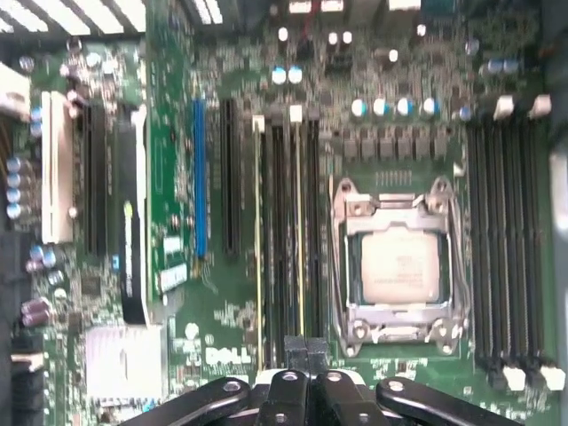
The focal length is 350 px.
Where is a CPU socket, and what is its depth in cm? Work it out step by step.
Pixel: (399, 266)
Edge pixels: (397, 194), (401, 341)
Span in pixels = √((401 - 397)² + (341 - 194)²) = 147 px
Actual span ≈ 8.4 cm
Distance from the camera = focal length · actual span / span in pixels = 350 · 8.4 / 147 = 20.0 cm
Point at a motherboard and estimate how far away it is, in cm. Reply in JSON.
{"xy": [314, 173], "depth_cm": 20.7}
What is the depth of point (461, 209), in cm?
20.6
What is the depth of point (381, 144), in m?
0.203
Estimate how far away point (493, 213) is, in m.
0.201
